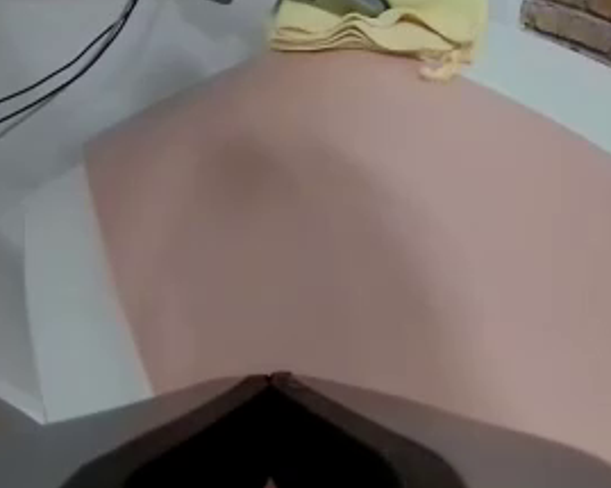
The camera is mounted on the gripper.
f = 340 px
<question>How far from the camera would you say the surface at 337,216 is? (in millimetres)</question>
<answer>About 152 mm.</answer>
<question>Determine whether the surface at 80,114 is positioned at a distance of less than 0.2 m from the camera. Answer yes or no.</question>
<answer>No.</answer>
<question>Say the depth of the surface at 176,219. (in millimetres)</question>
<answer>About 160 mm.</answer>
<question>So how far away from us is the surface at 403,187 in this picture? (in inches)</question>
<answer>About 6.1 in.</answer>
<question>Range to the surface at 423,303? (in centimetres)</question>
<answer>About 13.3 cm.</answer>
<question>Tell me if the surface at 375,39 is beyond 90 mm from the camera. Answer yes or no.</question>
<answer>Yes.</answer>
